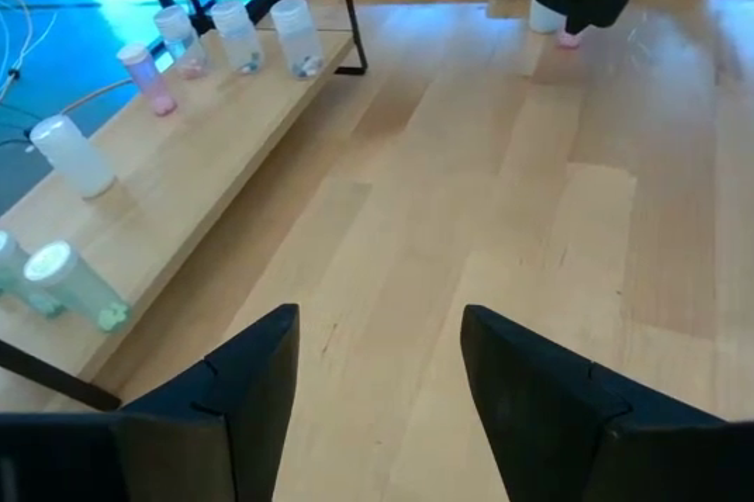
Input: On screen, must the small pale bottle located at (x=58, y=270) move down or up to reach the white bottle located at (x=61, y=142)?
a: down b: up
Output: b: up
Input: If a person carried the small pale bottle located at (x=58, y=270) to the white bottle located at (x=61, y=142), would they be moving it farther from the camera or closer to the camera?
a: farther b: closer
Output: a: farther
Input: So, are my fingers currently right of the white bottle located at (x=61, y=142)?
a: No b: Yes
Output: b: Yes
